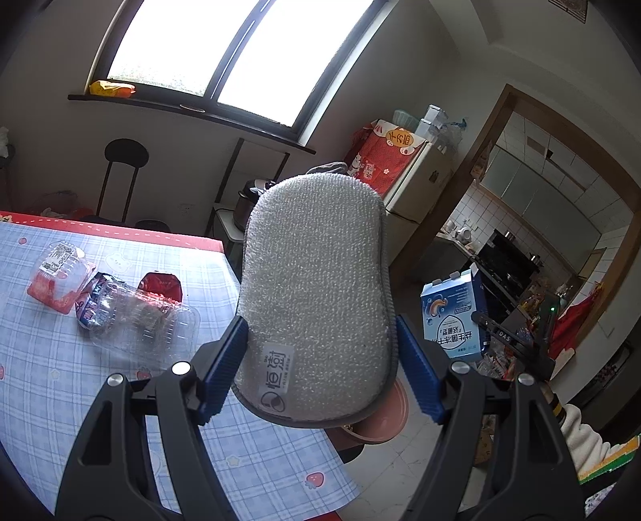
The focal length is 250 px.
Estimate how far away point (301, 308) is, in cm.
10.4
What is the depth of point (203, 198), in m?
1.379
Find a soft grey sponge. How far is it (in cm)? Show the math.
Pixel: (316, 289)
Edge pixels: (239, 294), (392, 302)
Apparent span = sqrt((392 - 239)^2 + (302 - 294)^2) = 153 px
Real span: about 7.1 cm
Distance from the camera = focal length * real span / apparent span = 250 * 7.1 / 153 = 11.6 cm
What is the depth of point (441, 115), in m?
1.247
